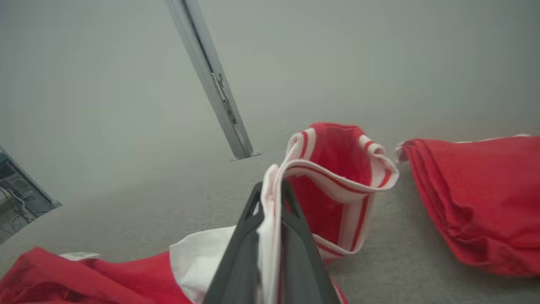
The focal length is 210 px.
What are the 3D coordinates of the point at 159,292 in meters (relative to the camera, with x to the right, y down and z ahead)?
(-0.095, 0.107, 0.175)

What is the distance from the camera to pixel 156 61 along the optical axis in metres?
0.591

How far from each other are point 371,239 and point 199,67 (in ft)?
1.998

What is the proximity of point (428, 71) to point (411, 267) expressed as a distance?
56.6 centimetres

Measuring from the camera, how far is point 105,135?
29.51 inches

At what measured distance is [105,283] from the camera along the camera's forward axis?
176 millimetres

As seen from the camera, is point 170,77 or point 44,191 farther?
point 44,191

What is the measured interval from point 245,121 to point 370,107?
0.371 m

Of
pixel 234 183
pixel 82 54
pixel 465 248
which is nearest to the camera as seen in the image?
pixel 465 248

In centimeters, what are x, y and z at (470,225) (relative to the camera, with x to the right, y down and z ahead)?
(11.8, 3.4, 11.9)

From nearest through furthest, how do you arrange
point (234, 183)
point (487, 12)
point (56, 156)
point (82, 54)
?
point (234, 183) < point (487, 12) < point (82, 54) < point (56, 156)

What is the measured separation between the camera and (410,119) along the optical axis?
583 mm

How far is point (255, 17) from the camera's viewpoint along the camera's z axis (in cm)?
51.4

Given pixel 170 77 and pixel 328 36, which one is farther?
pixel 170 77

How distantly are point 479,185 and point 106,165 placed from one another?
106.3 centimetres

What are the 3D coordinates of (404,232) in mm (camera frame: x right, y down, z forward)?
(112, 55, 173)

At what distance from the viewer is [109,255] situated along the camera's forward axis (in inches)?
10.43

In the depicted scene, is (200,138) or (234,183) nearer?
(234,183)

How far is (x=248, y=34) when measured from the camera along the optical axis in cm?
53.8

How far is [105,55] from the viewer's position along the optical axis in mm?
597

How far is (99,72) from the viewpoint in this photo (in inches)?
24.69

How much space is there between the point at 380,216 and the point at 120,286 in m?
0.241

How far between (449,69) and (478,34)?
87 mm
